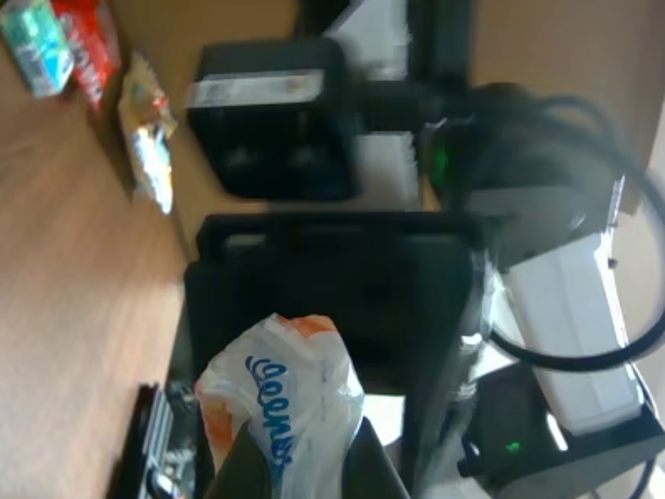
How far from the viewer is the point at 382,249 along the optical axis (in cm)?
16.5

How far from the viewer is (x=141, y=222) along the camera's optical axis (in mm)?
715

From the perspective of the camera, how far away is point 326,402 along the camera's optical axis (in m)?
0.084

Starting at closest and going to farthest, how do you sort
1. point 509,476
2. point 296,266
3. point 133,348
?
point 296,266
point 509,476
point 133,348

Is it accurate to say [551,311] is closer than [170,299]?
Yes

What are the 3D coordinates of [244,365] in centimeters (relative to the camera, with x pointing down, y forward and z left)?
(1.9, 8.9, 1.5)

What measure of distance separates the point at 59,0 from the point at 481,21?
0.516 m

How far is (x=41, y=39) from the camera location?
451 millimetres

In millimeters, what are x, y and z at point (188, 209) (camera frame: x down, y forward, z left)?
(-65, 877, 233)

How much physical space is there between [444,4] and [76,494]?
47.3 cm

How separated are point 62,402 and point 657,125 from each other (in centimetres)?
84.7

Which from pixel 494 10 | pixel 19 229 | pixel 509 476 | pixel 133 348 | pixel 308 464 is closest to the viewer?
pixel 308 464

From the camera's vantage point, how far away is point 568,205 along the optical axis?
9.63 inches

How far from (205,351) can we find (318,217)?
57mm

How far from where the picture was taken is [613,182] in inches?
9.67

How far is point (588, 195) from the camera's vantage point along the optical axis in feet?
0.799

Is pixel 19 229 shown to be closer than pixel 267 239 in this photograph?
No

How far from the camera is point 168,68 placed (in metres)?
0.766

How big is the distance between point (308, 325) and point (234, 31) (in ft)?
2.408

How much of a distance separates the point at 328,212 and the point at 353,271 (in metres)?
0.024

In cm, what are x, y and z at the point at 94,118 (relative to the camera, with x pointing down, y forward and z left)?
(-14.8, 60.6, 26.9)

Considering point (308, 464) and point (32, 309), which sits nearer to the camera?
point (308, 464)

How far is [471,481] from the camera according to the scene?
1.312ft
